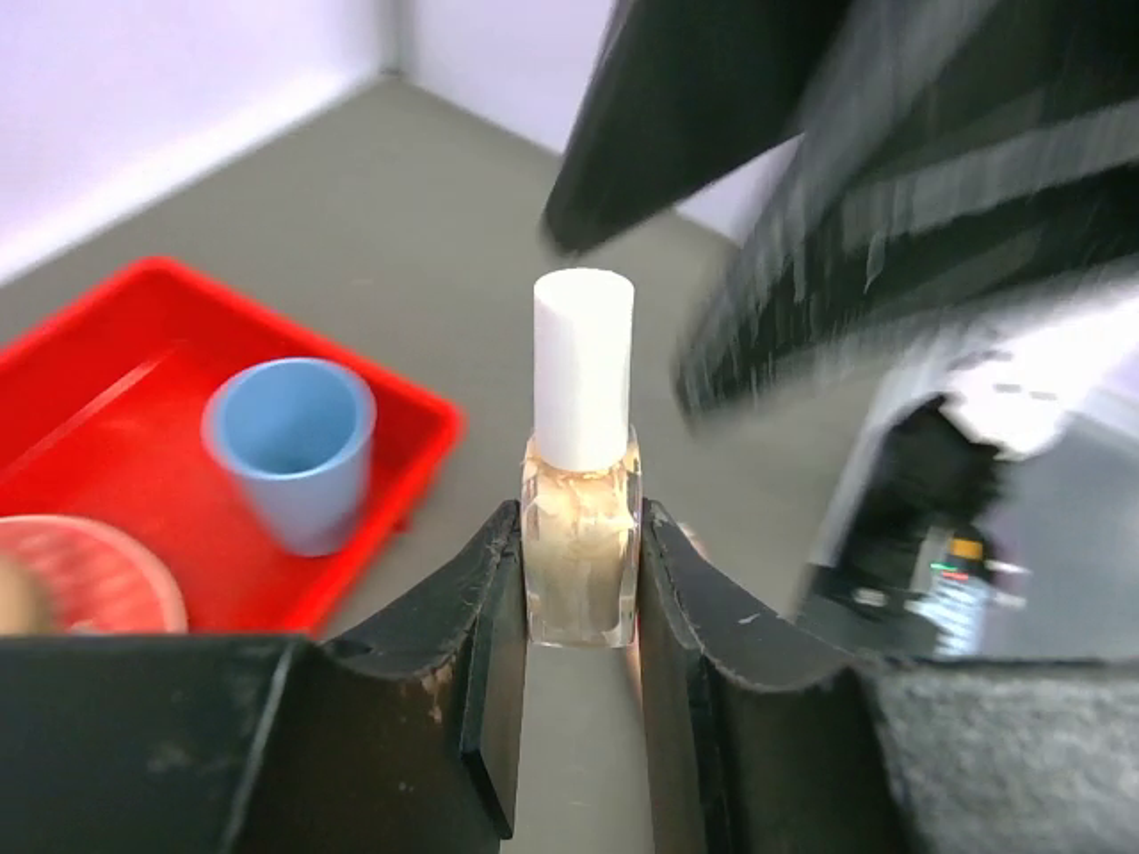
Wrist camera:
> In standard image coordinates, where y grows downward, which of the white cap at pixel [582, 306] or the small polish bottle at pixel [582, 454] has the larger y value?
the small polish bottle
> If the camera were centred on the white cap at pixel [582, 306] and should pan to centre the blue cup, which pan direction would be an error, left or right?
right
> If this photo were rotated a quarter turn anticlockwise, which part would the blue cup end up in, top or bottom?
bottom
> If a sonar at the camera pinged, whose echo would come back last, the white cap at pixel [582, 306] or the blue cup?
the blue cup
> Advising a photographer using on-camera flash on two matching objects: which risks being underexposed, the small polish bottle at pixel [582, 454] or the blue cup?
the blue cup
